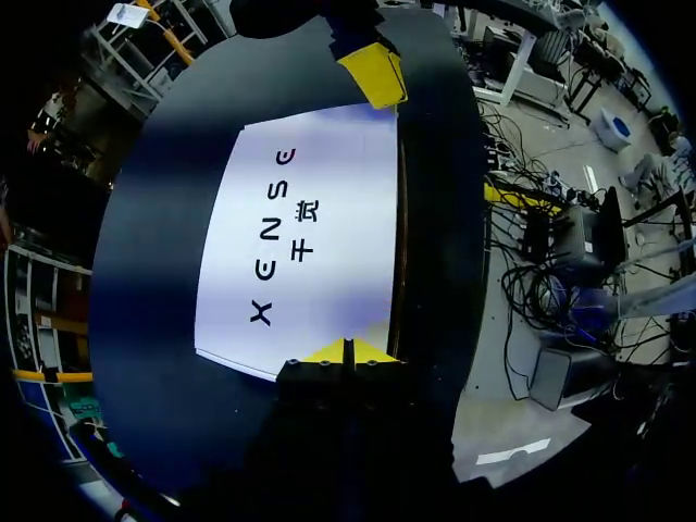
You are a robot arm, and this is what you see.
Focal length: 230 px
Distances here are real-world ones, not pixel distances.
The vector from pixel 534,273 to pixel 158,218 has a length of 44.1 inches.
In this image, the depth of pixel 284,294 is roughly 4.9 inches.
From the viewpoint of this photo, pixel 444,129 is 7.3 inches away.
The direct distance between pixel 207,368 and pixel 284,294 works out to 5.6 inches.
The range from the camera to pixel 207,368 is 6.7 inches.
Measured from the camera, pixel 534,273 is 27.9 inches away.
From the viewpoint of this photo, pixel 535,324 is 26.2 inches away.
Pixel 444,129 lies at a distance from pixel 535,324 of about 35.4 inches.
